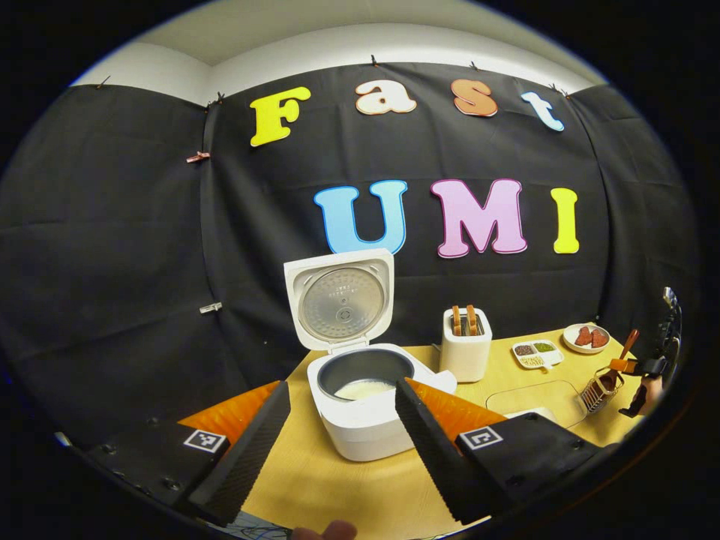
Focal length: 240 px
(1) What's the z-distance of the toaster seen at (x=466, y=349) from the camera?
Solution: 0.500 m
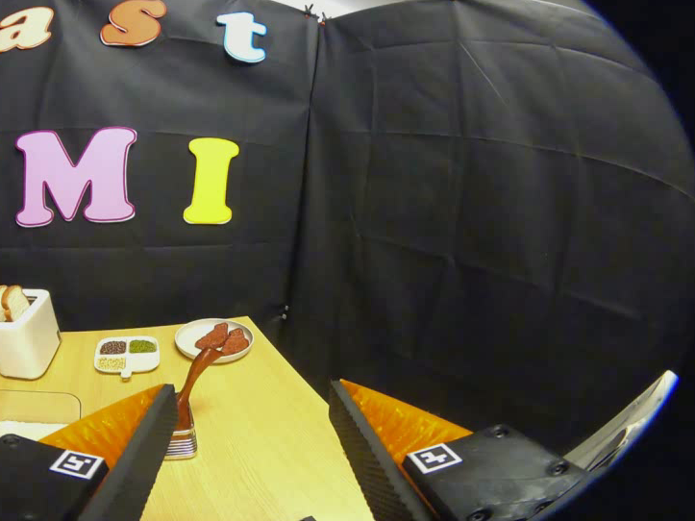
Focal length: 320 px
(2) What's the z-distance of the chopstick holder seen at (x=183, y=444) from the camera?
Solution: 0.312 m
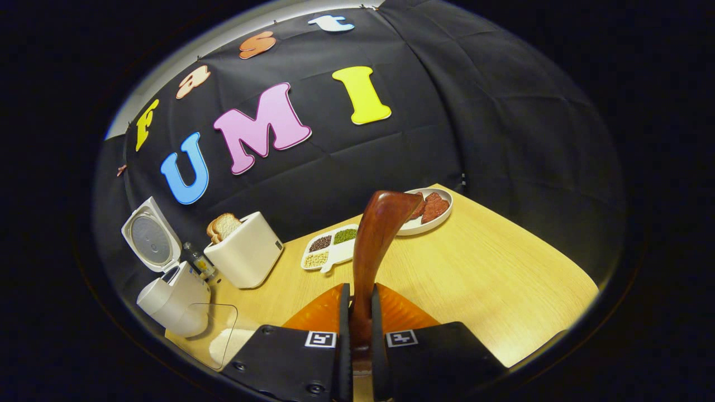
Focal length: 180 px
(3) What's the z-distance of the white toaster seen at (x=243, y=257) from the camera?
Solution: 0.351 m
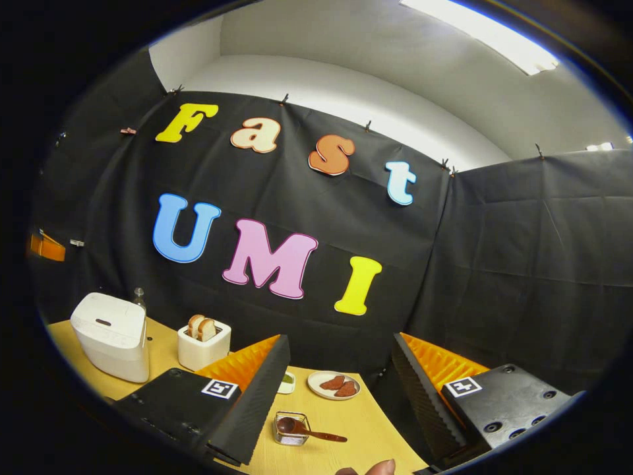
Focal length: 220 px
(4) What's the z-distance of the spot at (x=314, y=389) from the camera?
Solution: 0.539 m
